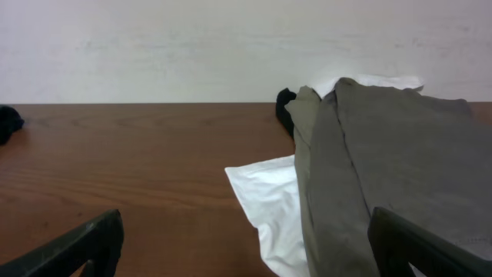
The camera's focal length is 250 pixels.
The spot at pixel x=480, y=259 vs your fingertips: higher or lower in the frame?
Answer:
lower
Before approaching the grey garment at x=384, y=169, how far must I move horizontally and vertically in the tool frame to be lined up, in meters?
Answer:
right: 0.181 m; down: 0.100 m
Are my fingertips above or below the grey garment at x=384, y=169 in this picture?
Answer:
below
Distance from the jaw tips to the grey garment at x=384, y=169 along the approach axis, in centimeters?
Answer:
20.4 cm
